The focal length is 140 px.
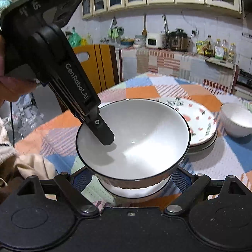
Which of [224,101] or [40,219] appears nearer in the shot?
[40,219]

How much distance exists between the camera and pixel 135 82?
25.74 inches

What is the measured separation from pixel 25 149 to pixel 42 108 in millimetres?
1125

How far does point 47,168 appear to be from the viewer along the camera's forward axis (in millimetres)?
253

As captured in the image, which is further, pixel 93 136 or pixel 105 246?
pixel 93 136

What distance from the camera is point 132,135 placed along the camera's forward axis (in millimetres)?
175

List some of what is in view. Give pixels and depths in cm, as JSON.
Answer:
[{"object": "held bowl", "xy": [138, 139], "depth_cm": 17.1}, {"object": "wooden chair", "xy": [98, 66], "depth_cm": 75.3}]

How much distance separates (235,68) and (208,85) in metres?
0.332

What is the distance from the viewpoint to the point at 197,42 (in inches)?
53.71

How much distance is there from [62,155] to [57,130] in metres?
0.113

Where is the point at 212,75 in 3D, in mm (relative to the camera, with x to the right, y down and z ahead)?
(794, -488, 1114)

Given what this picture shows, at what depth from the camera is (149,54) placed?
1.458m

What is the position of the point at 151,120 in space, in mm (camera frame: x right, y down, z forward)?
(32, -7, 175)

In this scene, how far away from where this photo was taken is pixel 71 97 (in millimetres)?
106

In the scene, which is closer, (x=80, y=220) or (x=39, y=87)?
(x=80, y=220)

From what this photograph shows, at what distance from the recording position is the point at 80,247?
34 mm

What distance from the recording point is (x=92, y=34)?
220.4 centimetres

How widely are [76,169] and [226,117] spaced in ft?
1.213
